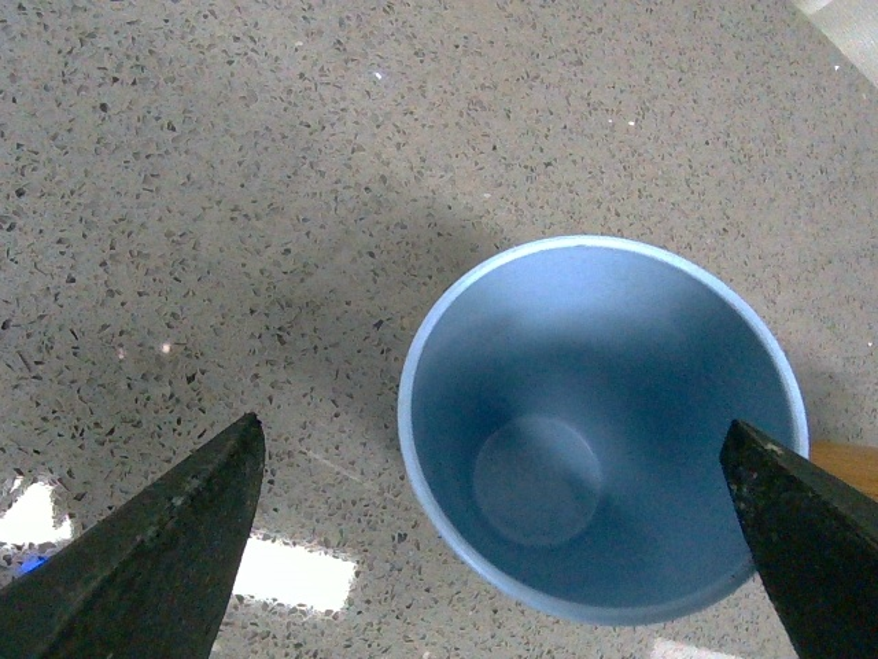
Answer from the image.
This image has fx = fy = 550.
How far is the blue cup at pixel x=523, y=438 from my fingertips?
A: 8 cm
B: 5 cm
Answer: A
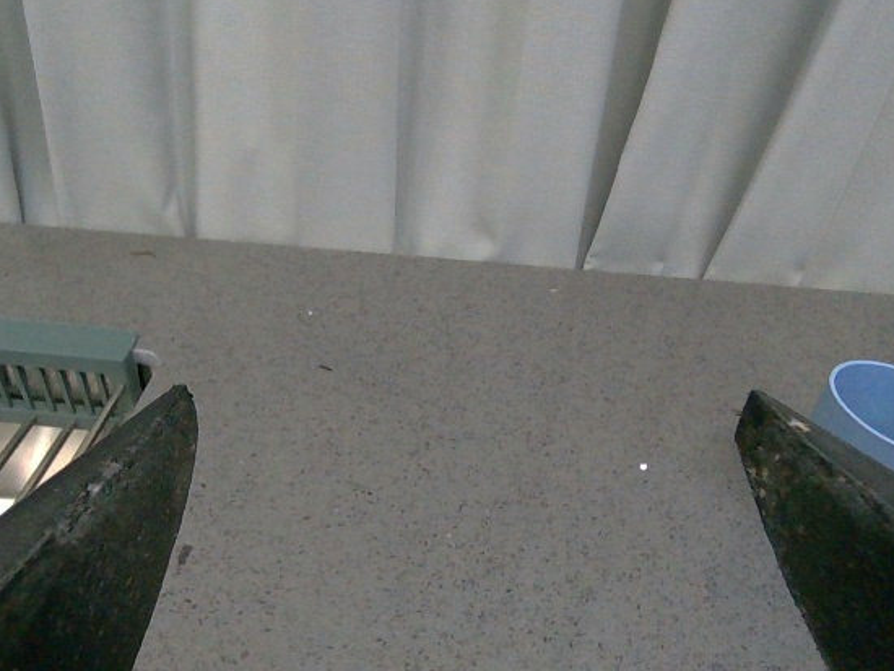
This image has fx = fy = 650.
How far is the blue cup from my fingertips?
A: 17 cm
B: 11 cm
C: 27 cm
D: 42 cm
Answer: D
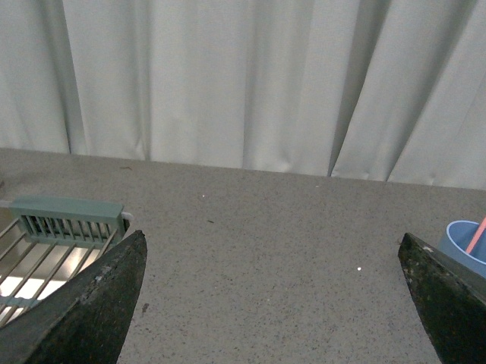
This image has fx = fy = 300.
How far is the blue cup from my fingertips?
A: 41 cm
B: 65 cm
C: 26 cm
D: 105 cm
Answer: A
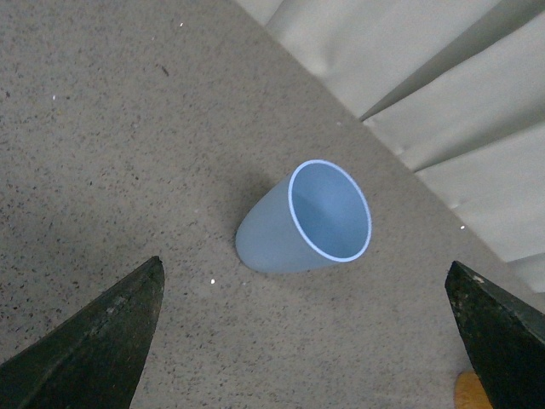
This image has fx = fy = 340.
How far is the blue cup from my fingertips?
A: 21 cm
B: 33 cm
C: 8 cm
D: 13 cm
Answer: A
